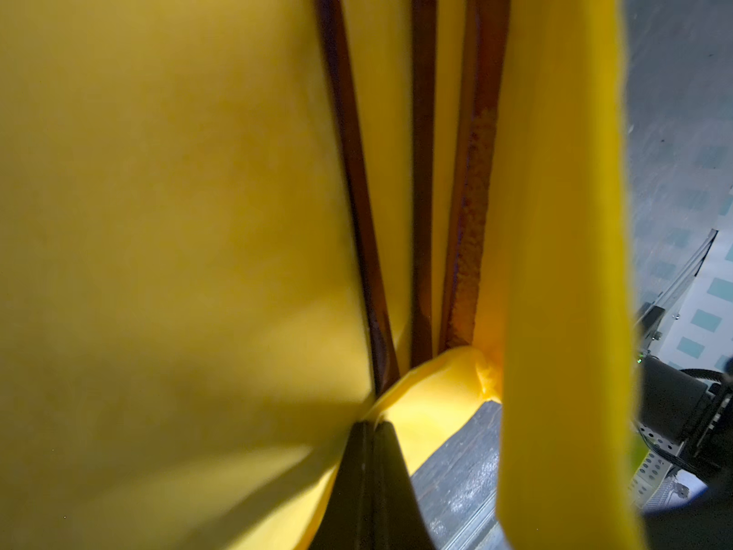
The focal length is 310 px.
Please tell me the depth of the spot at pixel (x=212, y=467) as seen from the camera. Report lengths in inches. 2.6 in.
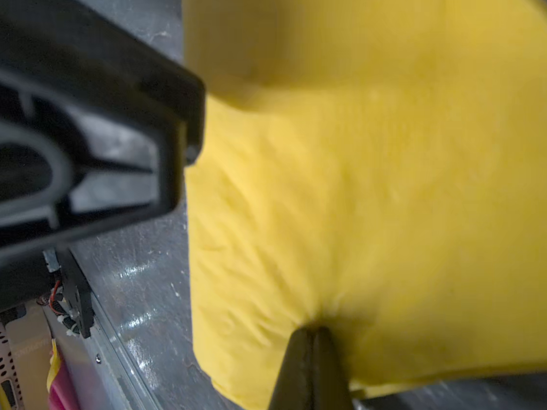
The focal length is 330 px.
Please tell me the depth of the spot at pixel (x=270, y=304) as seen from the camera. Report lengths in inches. 4.1 in.
